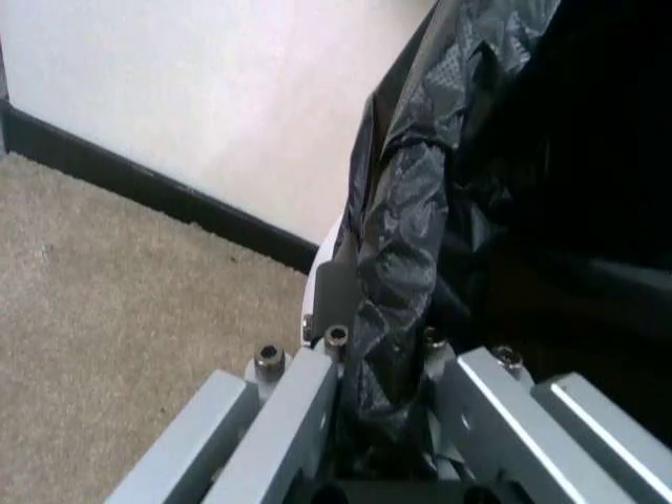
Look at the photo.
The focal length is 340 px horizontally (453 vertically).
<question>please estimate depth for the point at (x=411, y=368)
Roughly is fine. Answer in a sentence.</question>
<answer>The scene depth at the point at (x=411, y=368) is 9 cm.</answer>
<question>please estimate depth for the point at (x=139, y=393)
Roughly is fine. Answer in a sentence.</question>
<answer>Looking through the camera, the point at (x=139, y=393) is about 39 cm away.</answer>
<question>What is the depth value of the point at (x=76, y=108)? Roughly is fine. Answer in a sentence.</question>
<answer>The depth of the point at (x=76, y=108) is 48 cm.</answer>
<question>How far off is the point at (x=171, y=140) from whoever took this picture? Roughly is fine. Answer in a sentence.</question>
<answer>The depth of the point at (x=171, y=140) is 50 cm.</answer>
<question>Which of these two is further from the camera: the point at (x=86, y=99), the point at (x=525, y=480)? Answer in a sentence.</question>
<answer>Of the pair the point at (x=86, y=99) and the point at (x=525, y=480), the one farther out is the point at (x=86, y=99).</answer>
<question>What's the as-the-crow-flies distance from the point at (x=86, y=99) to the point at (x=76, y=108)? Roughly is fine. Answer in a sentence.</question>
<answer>A string stretched from the point at (x=86, y=99) to the point at (x=76, y=108) would measure 2 cm.</answer>
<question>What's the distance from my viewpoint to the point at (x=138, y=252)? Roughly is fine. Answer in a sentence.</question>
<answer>The point at (x=138, y=252) sits 49 cm from the camera.</answer>
